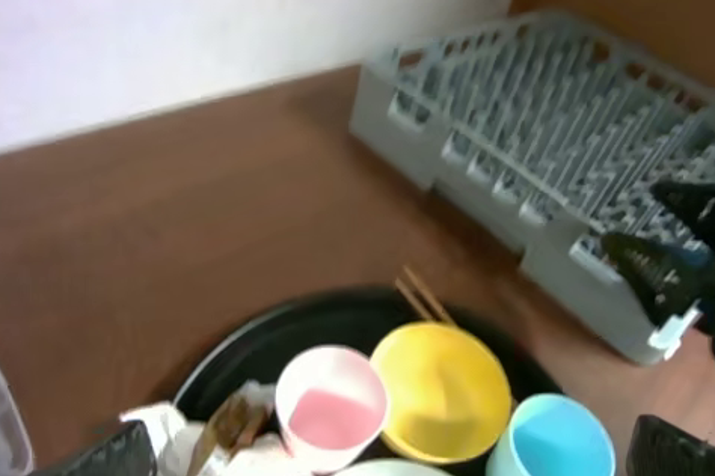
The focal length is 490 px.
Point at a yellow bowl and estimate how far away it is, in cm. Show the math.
Location: (442, 374)
Endpoints: (433, 322), (452, 461)
Apparent span = sqrt((452 - 433)^2 + (461 - 322)^2) = 140 px
True span: about 11.6 cm
Depth = focal length * true span / apparent span = 490 * 11.6 / 140 = 40.6 cm
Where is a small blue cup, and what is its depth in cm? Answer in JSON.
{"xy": [552, 457], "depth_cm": 38.9}
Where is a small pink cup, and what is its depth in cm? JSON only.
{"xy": [331, 392], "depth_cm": 37.9}
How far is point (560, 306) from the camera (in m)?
0.55
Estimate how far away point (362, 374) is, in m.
0.36
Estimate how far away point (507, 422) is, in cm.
39.1
